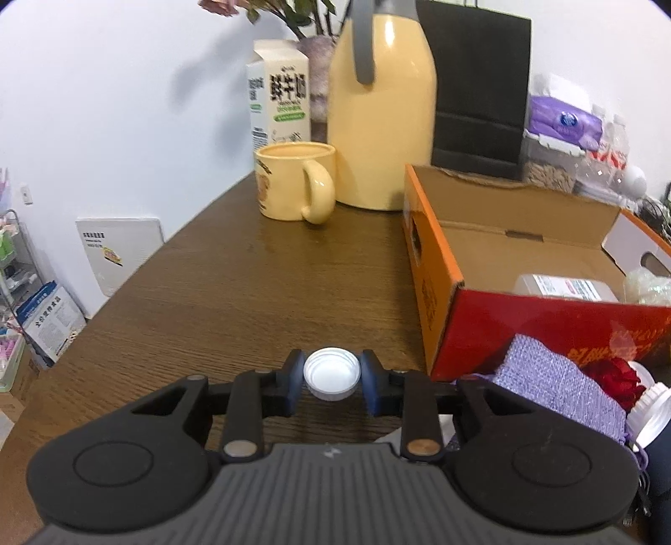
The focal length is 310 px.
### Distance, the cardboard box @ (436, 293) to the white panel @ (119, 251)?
39.6 inches

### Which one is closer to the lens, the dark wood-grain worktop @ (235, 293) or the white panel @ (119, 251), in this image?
The nearer one is the dark wood-grain worktop.

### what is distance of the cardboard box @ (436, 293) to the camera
Depth: 6.6 inches.

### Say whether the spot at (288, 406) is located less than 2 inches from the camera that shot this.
nope

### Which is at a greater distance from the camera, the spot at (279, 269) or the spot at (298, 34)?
The spot at (298, 34) sits farther back.

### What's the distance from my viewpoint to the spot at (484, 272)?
Approximately 10.8 inches.

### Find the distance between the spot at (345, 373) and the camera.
About 4.9 inches from the camera.

